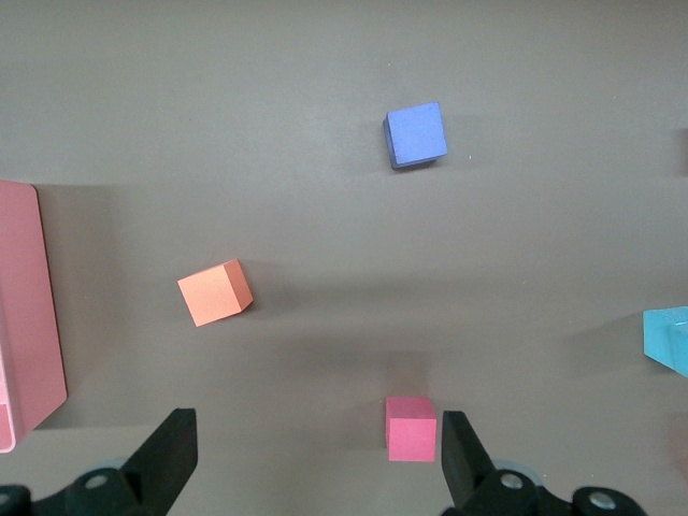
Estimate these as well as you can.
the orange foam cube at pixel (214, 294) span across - 7.8 cm.
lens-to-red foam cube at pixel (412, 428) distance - 51.7 cm.
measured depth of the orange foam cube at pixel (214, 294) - 49.2 cm.
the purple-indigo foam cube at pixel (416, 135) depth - 46.3 cm.
